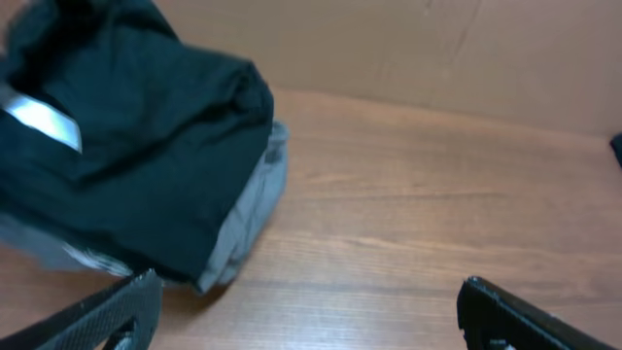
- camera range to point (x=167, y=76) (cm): 28.2
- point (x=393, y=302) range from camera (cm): 39.4
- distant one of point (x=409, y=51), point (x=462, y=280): point (x=409, y=51)
